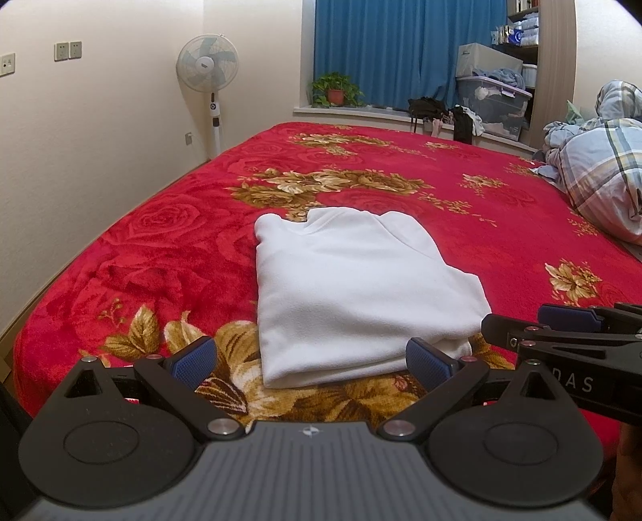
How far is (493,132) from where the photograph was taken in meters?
1.885

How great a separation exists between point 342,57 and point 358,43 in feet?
0.686

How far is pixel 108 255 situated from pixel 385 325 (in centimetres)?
44.1

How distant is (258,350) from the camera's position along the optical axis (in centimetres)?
29.8

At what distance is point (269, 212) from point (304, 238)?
0.203 metres

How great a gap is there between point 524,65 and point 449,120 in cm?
101.3

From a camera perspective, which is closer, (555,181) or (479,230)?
(479,230)

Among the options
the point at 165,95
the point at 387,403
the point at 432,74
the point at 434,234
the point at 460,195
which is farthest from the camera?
the point at 432,74

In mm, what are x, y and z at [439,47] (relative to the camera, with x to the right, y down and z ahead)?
(1168, -2026, 2001)

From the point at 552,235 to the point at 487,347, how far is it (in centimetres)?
53.7

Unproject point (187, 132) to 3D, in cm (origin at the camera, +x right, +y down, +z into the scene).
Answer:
(-93.2, -101.3, 193.3)

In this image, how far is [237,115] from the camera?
205.1 centimetres

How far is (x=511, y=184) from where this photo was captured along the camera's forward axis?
0.941 meters

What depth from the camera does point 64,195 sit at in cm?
99.7

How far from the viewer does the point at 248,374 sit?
0.274 meters

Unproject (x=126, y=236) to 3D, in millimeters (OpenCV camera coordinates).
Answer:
(-349, -59, 481)

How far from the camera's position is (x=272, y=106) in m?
2.018

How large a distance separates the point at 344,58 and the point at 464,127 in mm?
1270

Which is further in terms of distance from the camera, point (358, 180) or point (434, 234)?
point (358, 180)

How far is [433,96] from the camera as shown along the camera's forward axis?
7.539ft

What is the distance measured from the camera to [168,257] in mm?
417

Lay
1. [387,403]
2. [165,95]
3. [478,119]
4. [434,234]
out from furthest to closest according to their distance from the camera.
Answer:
[478,119]
[165,95]
[434,234]
[387,403]
